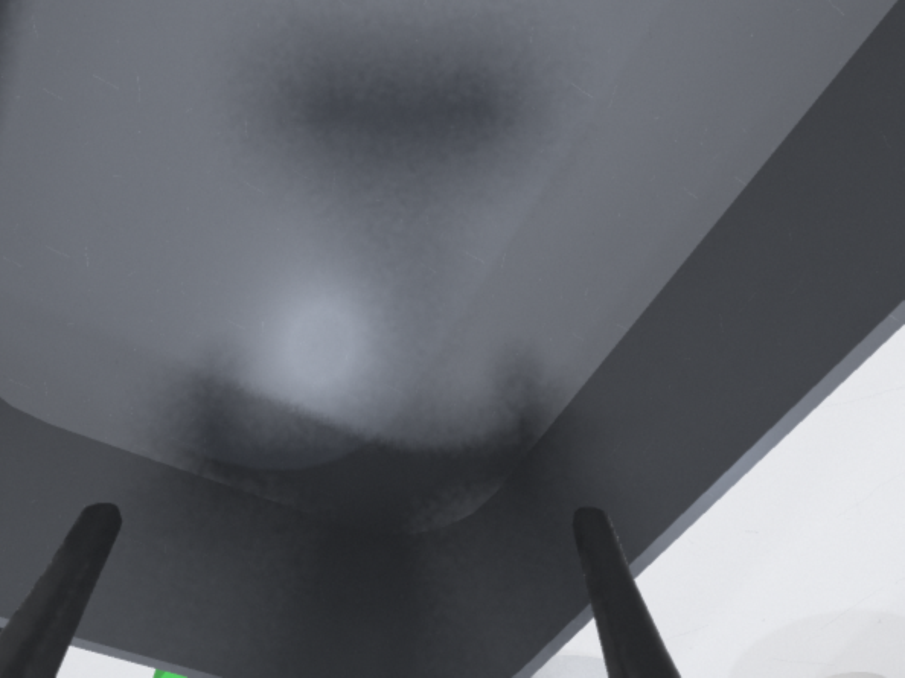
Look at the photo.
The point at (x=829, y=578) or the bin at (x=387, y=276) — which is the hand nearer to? The bin
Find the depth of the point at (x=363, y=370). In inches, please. About 9.2 inches
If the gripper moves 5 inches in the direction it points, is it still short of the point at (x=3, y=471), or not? No
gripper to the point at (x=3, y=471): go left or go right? Left
